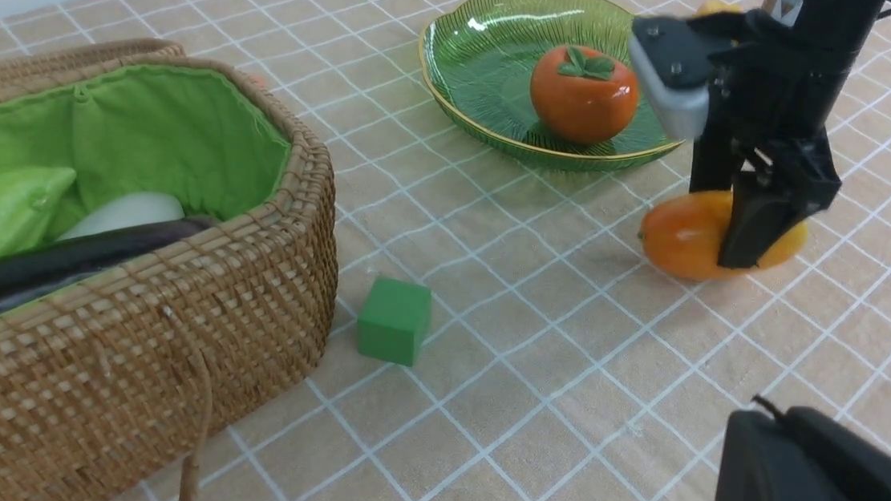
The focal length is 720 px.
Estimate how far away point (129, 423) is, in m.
0.334
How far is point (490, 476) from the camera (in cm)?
40.7
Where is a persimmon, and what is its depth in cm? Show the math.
Position in the image: (585, 94)
Opposite edges: (533, 72), (632, 119)
Span in pixels = √((632 - 533)² + (119 - 72)²) = 110 px
Actual span ≈ 8.9 cm
Depth = focal length × actual span / span in pixels = 720 × 8.9 / 110 = 58.3 cm
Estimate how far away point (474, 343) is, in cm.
47.2
